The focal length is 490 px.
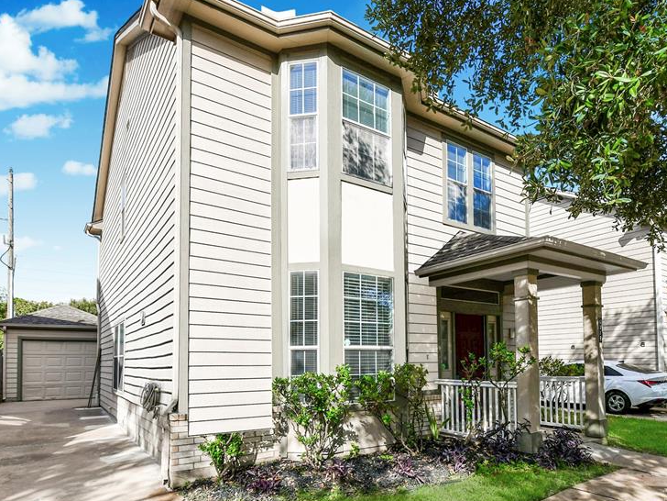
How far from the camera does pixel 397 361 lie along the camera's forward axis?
7616 mm

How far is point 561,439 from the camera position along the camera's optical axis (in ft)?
22.9

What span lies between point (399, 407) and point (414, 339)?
1.25 m

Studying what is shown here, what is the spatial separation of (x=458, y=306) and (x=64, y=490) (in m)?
6.87

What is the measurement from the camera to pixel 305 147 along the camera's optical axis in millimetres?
7476

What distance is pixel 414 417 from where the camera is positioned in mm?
7773

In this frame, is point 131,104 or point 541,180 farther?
point 131,104

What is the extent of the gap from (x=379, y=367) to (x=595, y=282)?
13.9ft

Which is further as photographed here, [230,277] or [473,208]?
[473,208]

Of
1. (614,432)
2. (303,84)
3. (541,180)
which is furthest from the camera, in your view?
(614,432)

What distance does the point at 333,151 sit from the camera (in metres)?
7.37

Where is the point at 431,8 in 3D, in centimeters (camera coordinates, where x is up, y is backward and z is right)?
(294, -599, 120)

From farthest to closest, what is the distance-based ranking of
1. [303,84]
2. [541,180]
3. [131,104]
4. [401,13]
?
[131,104] → [303,84] → [401,13] → [541,180]

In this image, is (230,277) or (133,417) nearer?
(230,277)

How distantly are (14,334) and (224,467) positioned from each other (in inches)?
582

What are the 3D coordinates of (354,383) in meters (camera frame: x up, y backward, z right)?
(-1.92, -7.06, 0.31)

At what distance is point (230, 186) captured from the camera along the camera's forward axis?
697cm

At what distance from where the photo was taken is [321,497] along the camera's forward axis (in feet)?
17.8

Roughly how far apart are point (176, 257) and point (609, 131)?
5102 mm

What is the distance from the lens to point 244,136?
7.21 metres

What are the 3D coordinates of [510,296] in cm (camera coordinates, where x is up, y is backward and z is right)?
(-102, -1050, 393)

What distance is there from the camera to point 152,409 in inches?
275

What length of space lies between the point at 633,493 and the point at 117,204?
1226cm
